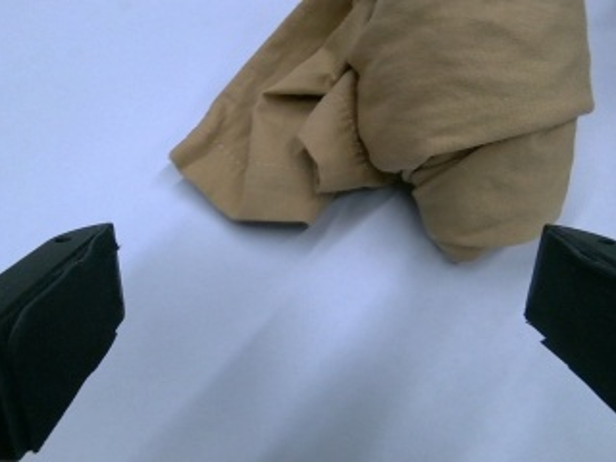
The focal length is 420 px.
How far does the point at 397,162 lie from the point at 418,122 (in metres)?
0.01

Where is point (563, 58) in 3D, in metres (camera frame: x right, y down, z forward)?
(0.075, -0.051, 0.124)

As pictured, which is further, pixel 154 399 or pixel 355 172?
pixel 355 172

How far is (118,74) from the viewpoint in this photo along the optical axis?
19.3 cm

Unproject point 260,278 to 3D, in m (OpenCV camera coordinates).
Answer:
(-0.017, 0.017, 0.148)

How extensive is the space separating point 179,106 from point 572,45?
0.15 metres

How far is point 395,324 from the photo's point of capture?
0.467 ft

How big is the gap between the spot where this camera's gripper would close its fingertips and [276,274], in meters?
0.04

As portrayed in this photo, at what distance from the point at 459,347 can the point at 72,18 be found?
23.8cm

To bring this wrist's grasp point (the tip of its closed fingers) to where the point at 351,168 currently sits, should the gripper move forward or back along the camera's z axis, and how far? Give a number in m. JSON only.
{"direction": "forward", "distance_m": 0.040}

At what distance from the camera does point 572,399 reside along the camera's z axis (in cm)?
13.4

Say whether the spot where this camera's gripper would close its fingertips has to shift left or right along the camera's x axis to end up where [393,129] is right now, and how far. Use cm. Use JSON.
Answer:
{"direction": "right", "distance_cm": 2.2}

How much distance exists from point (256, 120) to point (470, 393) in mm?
123

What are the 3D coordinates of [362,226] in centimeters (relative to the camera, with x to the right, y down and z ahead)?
(2.1, -0.2, 16.0)

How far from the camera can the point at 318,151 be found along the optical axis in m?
0.15

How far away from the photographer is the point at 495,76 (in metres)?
0.12

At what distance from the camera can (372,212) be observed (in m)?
0.16

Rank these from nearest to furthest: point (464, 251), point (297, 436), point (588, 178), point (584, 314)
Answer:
point (584, 314), point (297, 436), point (464, 251), point (588, 178)

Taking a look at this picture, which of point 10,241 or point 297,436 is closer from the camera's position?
point 297,436

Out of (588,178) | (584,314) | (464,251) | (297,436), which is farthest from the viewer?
(588,178)

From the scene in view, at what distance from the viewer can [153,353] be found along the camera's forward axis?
0.13 meters

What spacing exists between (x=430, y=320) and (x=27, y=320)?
4.70 inches

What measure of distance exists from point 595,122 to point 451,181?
0.355 ft

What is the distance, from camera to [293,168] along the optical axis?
0.16m

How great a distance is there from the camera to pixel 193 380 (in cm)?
13.0

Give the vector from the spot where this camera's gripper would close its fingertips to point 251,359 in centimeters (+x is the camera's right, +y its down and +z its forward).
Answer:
(-2.4, 3.4, 2.1)

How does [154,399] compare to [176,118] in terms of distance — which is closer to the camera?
[154,399]
